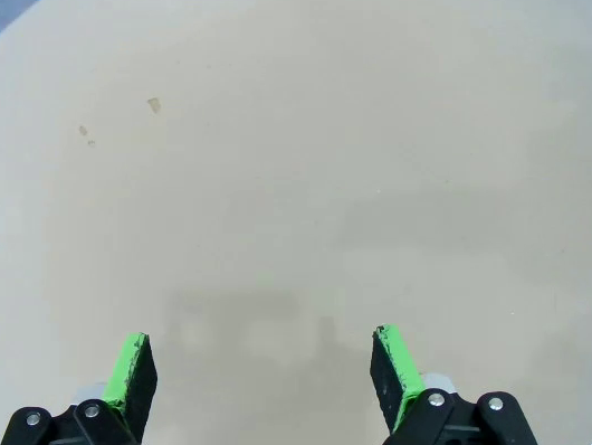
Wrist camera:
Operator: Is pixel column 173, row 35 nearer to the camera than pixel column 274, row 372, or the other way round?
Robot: pixel column 274, row 372
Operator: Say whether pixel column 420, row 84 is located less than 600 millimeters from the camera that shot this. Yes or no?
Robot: Yes
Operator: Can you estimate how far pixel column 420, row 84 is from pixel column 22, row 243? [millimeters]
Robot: 328
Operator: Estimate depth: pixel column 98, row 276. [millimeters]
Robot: 266
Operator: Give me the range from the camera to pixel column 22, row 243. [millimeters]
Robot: 270
